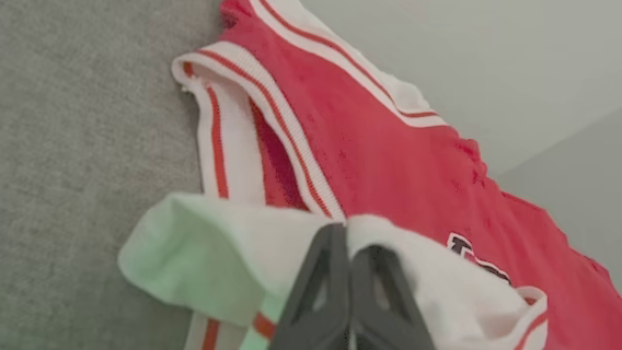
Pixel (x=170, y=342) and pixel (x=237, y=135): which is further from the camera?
pixel (x=237, y=135)
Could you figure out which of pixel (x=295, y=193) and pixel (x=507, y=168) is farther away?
pixel (x=507, y=168)
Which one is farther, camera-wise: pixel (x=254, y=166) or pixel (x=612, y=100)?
pixel (x=612, y=100)
